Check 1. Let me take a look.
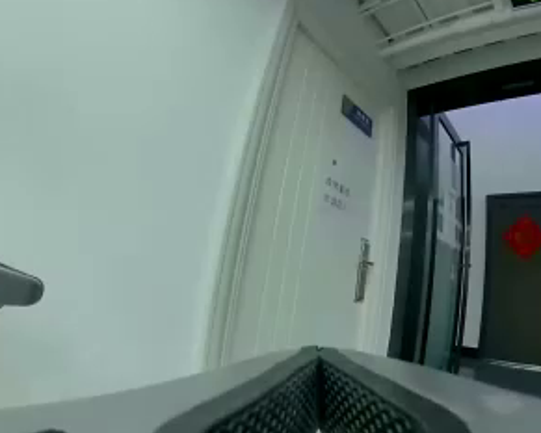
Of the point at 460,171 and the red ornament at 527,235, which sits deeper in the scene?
The red ornament at 527,235.
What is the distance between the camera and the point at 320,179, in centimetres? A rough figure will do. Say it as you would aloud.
One hundred twenty-two centimetres.
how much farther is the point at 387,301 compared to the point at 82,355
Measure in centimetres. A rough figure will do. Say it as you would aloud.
Eighty-nine centimetres.
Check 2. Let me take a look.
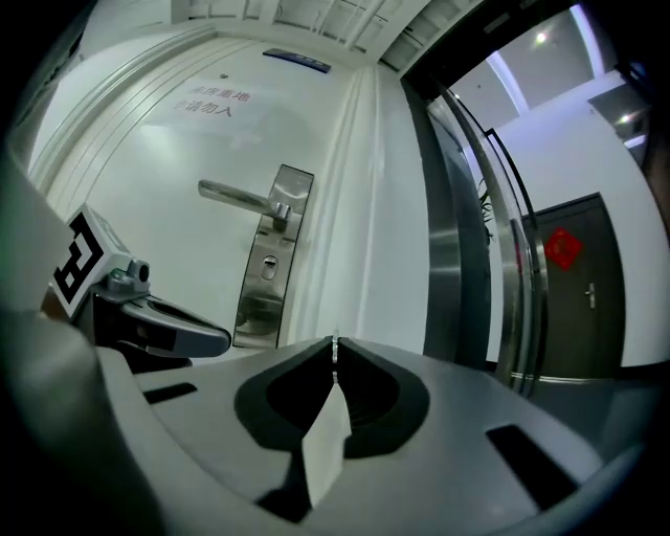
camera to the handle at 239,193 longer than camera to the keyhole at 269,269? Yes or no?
No.
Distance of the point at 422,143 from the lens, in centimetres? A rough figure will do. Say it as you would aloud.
Forty-three centimetres.
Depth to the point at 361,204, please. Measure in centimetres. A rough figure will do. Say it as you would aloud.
Twenty-seven centimetres.
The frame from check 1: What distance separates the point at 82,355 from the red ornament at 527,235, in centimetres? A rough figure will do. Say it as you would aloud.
Four hundred thirty-seven centimetres.
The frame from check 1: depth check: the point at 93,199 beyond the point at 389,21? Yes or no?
No.
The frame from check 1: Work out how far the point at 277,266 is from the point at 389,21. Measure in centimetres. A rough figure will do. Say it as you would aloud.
One hundred seventy-nine centimetres.
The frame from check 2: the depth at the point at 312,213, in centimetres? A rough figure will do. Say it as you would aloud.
Twenty-seven centimetres.
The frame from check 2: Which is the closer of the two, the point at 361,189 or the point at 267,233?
The point at 267,233.
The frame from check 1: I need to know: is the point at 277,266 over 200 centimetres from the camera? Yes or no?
No.
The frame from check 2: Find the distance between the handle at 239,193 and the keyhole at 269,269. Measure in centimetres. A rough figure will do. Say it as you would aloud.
Eleven centimetres.
